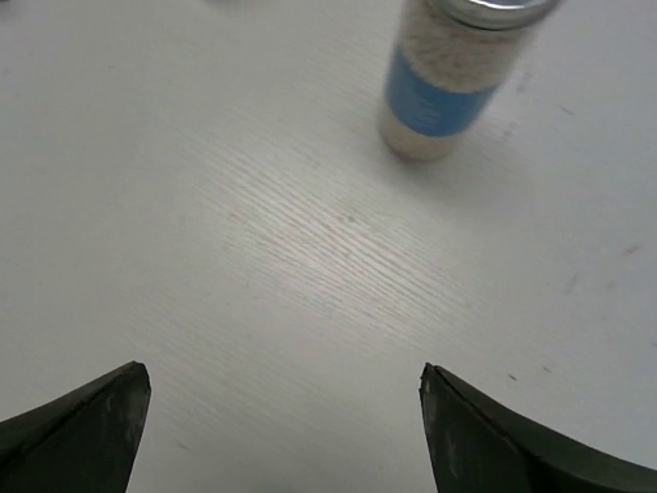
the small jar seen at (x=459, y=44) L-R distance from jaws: Right: 0.067 m.
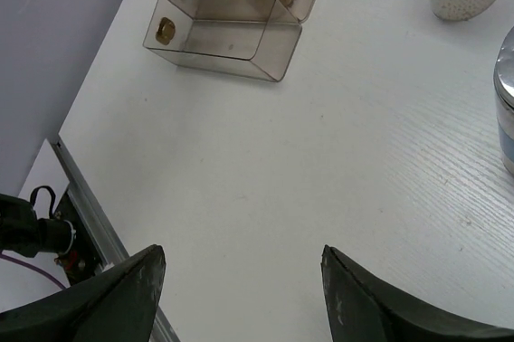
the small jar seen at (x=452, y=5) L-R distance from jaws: Right: 0.177 m.
